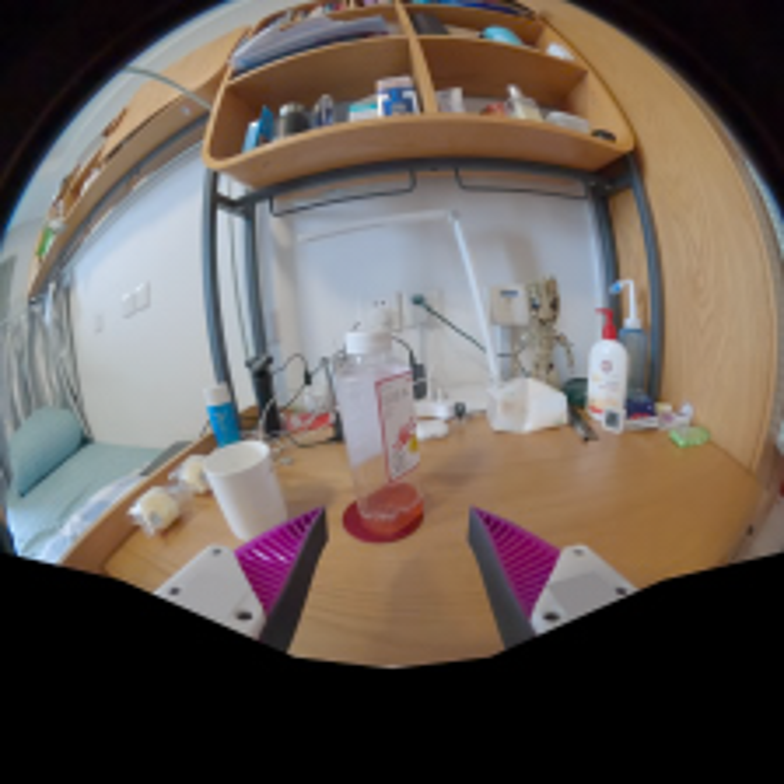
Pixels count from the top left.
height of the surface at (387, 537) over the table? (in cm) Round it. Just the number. 0
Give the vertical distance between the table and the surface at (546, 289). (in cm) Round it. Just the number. 23
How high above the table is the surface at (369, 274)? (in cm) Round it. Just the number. 29
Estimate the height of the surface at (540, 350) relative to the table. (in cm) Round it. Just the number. 11
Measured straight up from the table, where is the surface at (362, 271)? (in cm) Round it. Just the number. 30
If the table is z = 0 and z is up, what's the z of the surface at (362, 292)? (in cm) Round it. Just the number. 25
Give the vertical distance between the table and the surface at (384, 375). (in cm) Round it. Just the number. 16
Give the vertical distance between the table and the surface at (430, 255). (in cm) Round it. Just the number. 32
